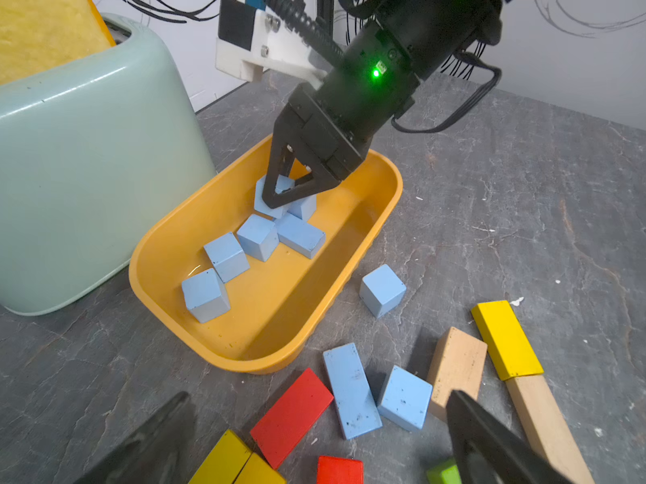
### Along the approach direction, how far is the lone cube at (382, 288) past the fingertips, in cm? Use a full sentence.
Projected onto the approach axis, the distance from the fingertips to the lone cube at (382, 288) comes to 13.7 cm.

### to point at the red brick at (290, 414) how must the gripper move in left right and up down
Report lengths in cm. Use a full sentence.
To line the gripper up with the red brick at (290, 414), it should move 2.2 cm to the left and 10.9 cm down.

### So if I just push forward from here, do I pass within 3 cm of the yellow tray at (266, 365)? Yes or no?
No.

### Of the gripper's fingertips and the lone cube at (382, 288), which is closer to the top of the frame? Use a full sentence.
The lone cube at (382, 288) is nearer the top of the frame than the gripper's fingertips.

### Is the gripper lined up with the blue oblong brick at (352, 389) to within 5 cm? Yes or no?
No.

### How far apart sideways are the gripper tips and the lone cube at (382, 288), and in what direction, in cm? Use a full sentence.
The lateral move that lines the hand up with the lone cube at (382, 288) is 5.6 cm to the right.

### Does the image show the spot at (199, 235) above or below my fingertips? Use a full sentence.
The spot at (199, 235) appears above the fingertips in the image.

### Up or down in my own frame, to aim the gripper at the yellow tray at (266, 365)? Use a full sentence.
To aim directly at the yellow tray at (266, 365), the end effector must shift, in its own frame, down.

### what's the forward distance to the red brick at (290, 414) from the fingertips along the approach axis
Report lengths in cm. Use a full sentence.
The remaining forward travel before the fingers are even with the red brick at (290, 414) is 6.3 cm.

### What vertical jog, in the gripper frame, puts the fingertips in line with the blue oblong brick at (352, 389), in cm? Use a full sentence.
The up/down move of the end effector in its own frame that lines it up with the blue oblong brick at (352, 389) is 10.2 cm down.

